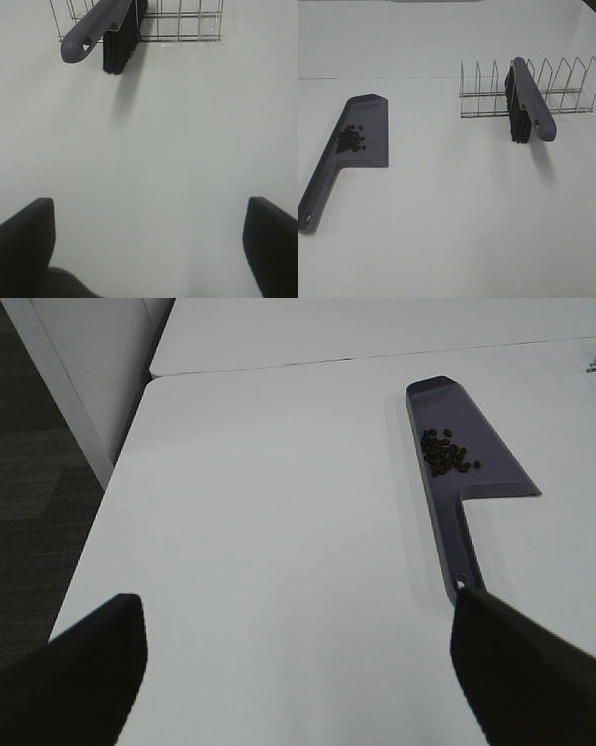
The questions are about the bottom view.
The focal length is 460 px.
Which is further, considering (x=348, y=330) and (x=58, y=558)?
(x=58, y=558)

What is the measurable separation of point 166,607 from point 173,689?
0.245 ft

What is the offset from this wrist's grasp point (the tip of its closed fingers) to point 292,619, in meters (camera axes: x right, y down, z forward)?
(-0.003, 0.069, 0.275)

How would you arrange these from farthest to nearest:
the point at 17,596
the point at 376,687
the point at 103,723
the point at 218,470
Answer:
the point at 17,596 > the point at 218,470 > the point at 376,687 > the point at 103,723

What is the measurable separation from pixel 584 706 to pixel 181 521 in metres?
0.439

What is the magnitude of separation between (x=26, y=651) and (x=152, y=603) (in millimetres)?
866

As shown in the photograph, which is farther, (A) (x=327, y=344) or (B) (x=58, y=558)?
(B) (x=58, y=558)

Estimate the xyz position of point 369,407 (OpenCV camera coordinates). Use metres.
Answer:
(0.092, -0.119, 0.582)

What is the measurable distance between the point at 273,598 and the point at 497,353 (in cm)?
47.5

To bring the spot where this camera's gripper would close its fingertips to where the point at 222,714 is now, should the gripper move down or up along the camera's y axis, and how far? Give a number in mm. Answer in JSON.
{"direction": "down", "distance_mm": 128}

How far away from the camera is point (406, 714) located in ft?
1.109

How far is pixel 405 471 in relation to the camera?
19.81 inches

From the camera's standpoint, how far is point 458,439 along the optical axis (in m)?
0.529

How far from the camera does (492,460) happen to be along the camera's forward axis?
0.502 m

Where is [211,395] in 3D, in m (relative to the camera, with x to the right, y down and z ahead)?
(-0.115, -0.144, 0.626)

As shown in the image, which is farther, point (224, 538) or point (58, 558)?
point (58, 558)

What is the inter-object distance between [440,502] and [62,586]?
1.063 m

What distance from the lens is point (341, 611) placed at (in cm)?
39.7

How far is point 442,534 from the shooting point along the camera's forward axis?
0.440m

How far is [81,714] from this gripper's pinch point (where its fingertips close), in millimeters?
54

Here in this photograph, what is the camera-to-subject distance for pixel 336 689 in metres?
0.354

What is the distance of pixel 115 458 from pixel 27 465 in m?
1.147

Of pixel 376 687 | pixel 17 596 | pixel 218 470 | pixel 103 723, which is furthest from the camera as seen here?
pixel 17 596

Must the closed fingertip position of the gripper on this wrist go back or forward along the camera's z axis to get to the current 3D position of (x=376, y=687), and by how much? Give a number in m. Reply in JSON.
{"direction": "forward", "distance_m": 0.232}

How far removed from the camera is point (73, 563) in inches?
48.68

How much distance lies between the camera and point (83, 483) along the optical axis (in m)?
1.441

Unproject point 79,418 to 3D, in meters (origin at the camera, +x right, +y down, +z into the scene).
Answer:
(-0.248, -0.096, 0.531)
